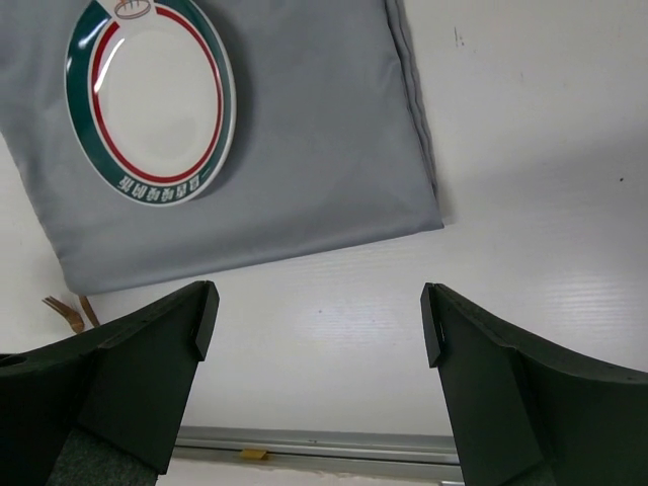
<question>Where along the depth axis is pixel [109, 63], counting from the camera? Roughly is fine.</question>
<answer>0.39m</answer>
<question>For my depth test, please say which of pixel [383, 34] and pixel [66, 42] is the farther object.</question>
<answer>pixel [66, 42]</answer>
<question>Depth to pixel [545, 280], please. Roughly is fine.</question>
<answer>0.31m</answer>
<question>Work out whether pixel [60, 128] or pixel [318, 33] is the more distant one.</question>
<answer>pixel [60, 128]</answer>
<question>Compute the norm of the vector from pixel [109, 63] to pixel [545, 280]. Roughly is fine.</question>
<answer>0.45m</answer>
<question>Depth estimate for pixel [423, 469], please. Roughly is fine.</question>
<answer>0.39m</answer>
<question>If you stretched a string from pixel [318, 33] straight to pixel [60, 128], how long would it be? Roughly is fine.</question>
<answer>0.32m</answer>
<question>In three-dimensional space, how far apart are pixel [423, 469] and pixel [383, 34]? Roughly is fine.</question>
<answer>0.40m</answer>
